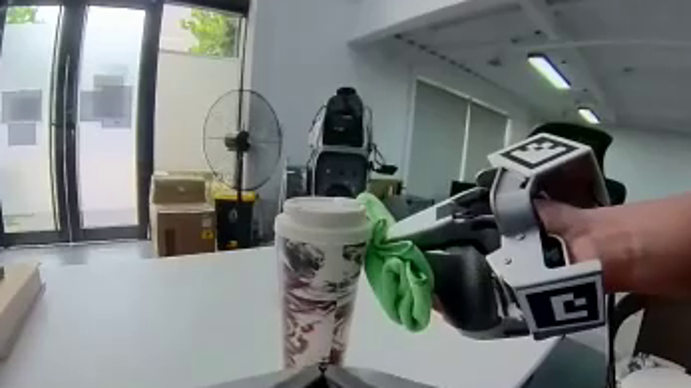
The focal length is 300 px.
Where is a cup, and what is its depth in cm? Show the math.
Location: (319, 281)
Opposite edges: (279, 282), (359, 282)
Span in the image = 359 - 279 = 80 px
Real span ≈ 7.2 cm
Depth = focal length * real span / span in the image = 300 * 7.2 / 80 = 27.0 cm
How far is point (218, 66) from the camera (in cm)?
293.9
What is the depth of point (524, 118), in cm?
549.7
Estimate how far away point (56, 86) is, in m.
2.110
